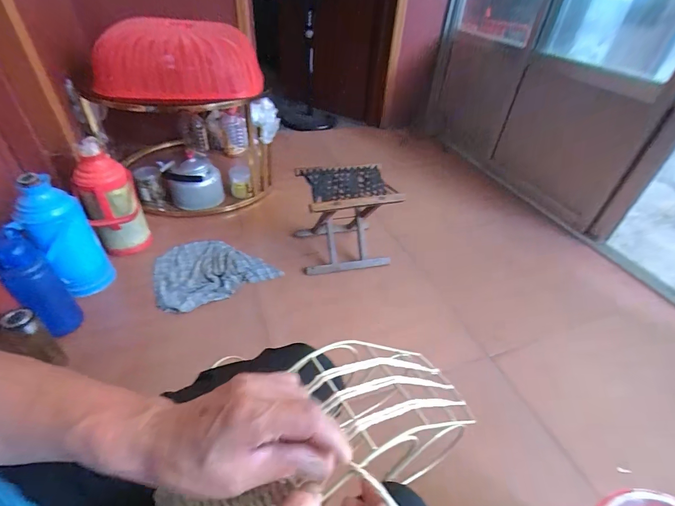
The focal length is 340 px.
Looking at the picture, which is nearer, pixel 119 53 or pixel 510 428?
pixel 510 428

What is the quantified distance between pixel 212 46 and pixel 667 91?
1.51 meters

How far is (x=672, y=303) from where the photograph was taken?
1150 mm

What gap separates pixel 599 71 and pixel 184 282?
66.73 inches

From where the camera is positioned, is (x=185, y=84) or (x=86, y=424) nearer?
(x=86, y=424)

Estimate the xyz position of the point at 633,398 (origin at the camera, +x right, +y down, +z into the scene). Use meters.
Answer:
(0.828, 0.407, 0.945)

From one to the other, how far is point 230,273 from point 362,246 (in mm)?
545

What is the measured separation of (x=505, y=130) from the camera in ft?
5.80

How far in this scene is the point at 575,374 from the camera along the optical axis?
1022mm

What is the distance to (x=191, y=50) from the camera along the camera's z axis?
3.614 feet

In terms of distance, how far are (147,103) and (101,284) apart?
0.59 m

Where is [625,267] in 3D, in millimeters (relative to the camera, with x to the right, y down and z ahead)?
(1101, 56, 1293)

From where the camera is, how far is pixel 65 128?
1.05 meters

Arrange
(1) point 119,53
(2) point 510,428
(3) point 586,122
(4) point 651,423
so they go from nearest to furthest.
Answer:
(2) point 510,428
(4) point 651,423
(1) point 119,53
(3) point 586,122

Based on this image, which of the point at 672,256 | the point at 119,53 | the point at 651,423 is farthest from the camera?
the point at 672,256

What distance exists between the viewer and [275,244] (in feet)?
4.37

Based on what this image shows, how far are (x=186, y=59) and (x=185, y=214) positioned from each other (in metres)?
0.56

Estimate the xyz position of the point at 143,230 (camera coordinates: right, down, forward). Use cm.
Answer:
(-70.8, -8.1, 123.3)

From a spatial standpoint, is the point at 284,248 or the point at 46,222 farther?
the point at 284,248

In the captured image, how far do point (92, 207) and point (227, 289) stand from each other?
474 mm

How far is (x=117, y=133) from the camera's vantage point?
1691mm

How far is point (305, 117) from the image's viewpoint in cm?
203.0

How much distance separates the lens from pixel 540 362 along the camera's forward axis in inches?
40.51
